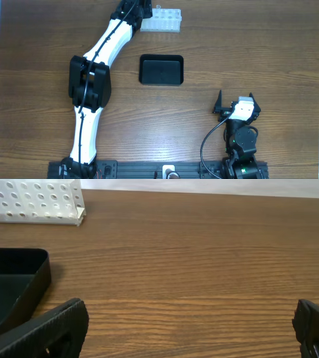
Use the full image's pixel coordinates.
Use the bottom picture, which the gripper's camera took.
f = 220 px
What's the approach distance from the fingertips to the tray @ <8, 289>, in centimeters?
12.2 centimeters.
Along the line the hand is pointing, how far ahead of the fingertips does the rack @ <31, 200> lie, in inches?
11.4 inches.
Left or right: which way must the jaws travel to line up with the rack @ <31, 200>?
Left.
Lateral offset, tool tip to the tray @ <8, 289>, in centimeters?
Left 25.3 centimeters.
